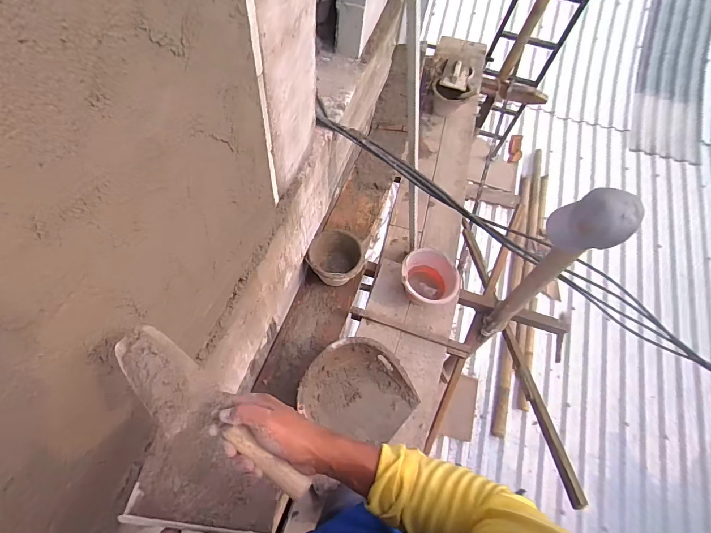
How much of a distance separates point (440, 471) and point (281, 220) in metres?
0.817

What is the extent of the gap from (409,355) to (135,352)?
126.8cm

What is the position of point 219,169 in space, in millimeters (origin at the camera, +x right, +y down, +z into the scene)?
(-255, -183, 690)

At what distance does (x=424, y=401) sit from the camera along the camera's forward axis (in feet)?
4.928

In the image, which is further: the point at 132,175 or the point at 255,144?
the point at 255,144

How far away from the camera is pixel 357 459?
0.425 meters

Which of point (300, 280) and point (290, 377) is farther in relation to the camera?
point (300, 280)

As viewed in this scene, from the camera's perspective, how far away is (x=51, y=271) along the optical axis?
0.407m

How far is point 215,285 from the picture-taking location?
82.6 cm

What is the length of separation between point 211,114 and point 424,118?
1.999 m

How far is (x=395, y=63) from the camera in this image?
2247 mm

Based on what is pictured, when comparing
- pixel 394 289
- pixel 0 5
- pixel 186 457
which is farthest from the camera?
pixel 394 289

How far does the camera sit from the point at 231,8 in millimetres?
582

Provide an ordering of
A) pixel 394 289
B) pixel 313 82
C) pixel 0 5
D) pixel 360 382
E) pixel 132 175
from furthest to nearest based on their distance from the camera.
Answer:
pixel 394 289 > pixel 360 382 > pixel 313 82 > pixel 132 175 > pixel 0 5

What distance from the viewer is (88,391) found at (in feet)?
1.713

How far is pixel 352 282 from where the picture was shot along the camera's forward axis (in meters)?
1.766

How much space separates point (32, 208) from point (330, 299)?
1.408 meters

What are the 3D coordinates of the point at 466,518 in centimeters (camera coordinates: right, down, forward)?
(11.8, 26.7, 38.9)

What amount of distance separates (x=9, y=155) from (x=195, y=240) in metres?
0.357

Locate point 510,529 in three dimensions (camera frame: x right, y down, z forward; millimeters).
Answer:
(134, 228, 319)

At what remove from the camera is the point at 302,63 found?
0.941 m

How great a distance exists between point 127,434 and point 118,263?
34.9 cm

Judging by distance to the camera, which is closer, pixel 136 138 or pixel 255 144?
pixel 136 138
